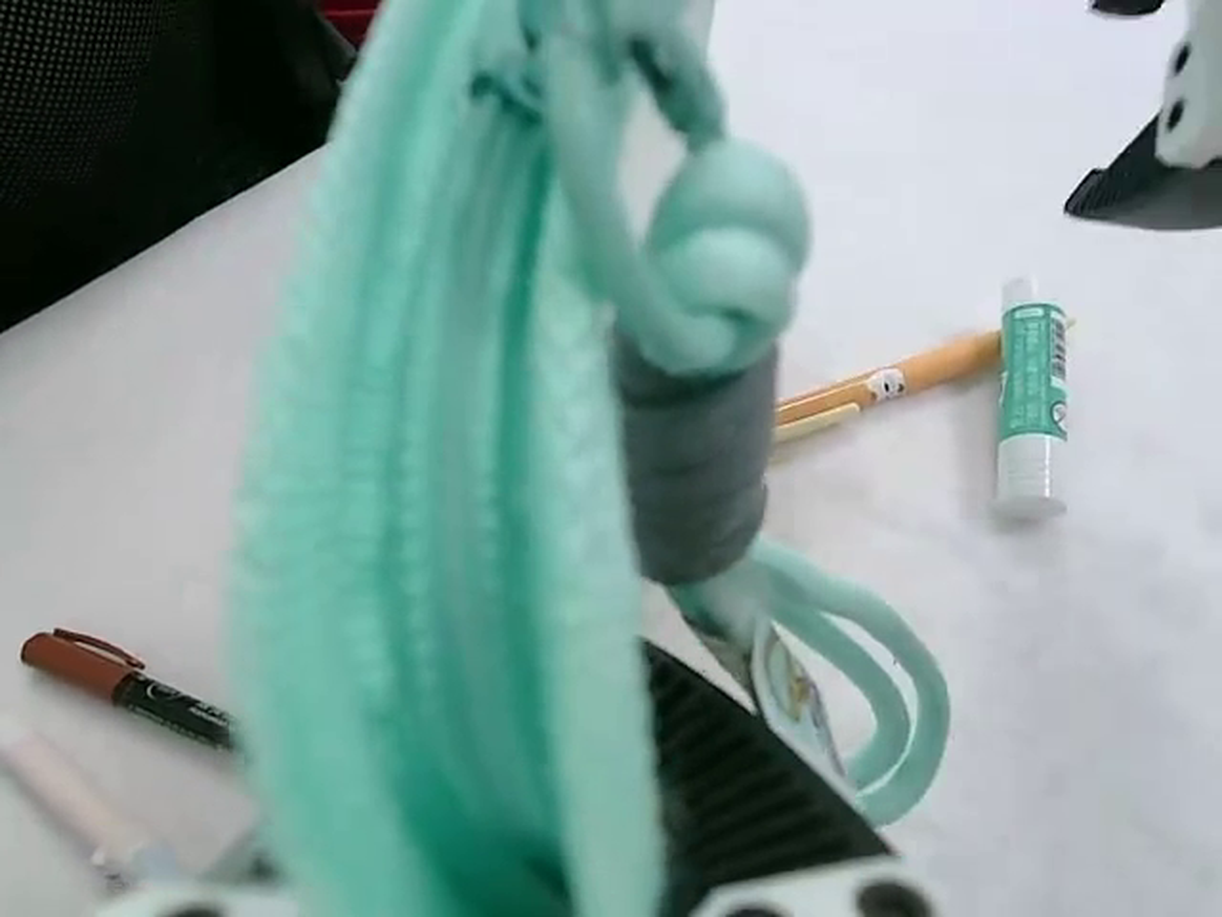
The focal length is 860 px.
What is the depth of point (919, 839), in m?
0.241
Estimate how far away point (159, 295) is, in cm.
39.9
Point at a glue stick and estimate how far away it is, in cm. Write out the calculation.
Location: (1033, 323)
Endpoints: (1029, 519), (1036, 293)
Apparent span = √((1036 − 1029)² + (519 − 293)²) = 226 px
Physical span ≈ 7.8 cm
Distance = focal length × physical span / apparent span = 860 × 7.8 / 226 = 29.7 cm
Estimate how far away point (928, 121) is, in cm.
36.6
